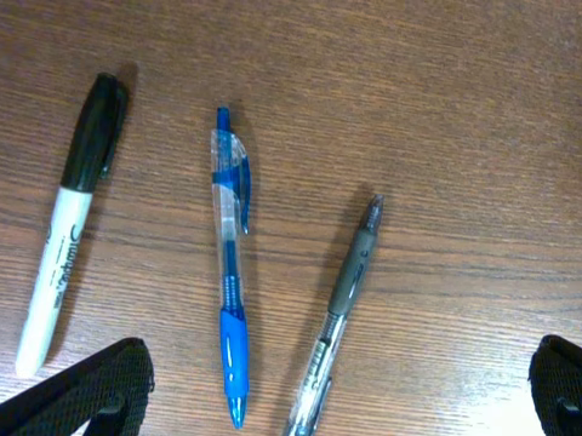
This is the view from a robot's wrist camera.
The black-capped white marker located at column 100, row 121 is on the left or the right of the end effector? left
How far up or down in the gripper frame must the TCP shift to be aligned with the blue pen located at column 232, row 188? Roughly is fine. 10 millimeters up
Per the end effector's camera, does it need to go up or down to point at the grey pen located at column 315, row 385? down
gripper pushed 39 millimeters where it points... still short of the grey pen located at column 315, row 385? (yes/no) yes
Which way in the onboard image, up or down, gets the tool pointing at the black-capped white marker located at column 100, row 121? up
Determine if the end effector, advanced 40 millimeters along its pointing direction, would still be short of the blue pen located at column 232, row 188. (yes/no) yes
quick check: the grey pen located at column 315, row 385 left or right of the tool tip left
Question for the scene: gripper goes 50 millimeters ahead in its facing direction — is the black-capped white marker located at column 100, row 121 still beyond it? (yes/no) yes
